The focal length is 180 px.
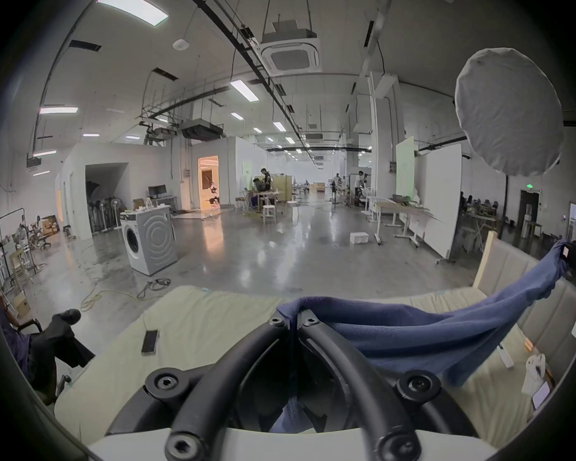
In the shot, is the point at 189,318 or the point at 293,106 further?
the point at 293,106

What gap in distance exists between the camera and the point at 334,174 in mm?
6817

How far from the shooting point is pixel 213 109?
566.2 centimetres

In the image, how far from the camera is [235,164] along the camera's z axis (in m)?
6.482

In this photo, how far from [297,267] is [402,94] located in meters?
7.256

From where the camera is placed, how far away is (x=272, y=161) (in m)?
7.216

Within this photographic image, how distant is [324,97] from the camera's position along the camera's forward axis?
5.706 m

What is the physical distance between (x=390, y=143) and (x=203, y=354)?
6.406 m

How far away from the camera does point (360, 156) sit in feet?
21.212

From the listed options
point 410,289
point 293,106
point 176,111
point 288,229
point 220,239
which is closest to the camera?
point 410,289

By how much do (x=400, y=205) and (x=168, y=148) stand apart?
323.63 inches

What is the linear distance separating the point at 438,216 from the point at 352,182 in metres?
4.628

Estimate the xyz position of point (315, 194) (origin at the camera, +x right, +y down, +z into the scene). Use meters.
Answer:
(1.056, -1.421, 6.882)

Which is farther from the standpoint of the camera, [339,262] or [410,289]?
[339,262]

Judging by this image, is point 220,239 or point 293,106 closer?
point 220,239

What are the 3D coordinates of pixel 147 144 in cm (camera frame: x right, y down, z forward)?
(-562.8, -342.2, 519.6)

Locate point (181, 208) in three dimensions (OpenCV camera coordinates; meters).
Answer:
(-4.303, -0.904, 6.428)

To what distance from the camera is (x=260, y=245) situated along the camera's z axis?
3122 mm

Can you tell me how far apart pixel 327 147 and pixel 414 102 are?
4159mm

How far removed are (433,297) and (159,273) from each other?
283.3 cm

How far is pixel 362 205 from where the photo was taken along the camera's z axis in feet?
21.986

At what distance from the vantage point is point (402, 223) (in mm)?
4251

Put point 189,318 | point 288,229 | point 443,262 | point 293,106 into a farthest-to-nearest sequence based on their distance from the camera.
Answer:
point 293,106 → point 288,229 → point 443,262 → point 189,318
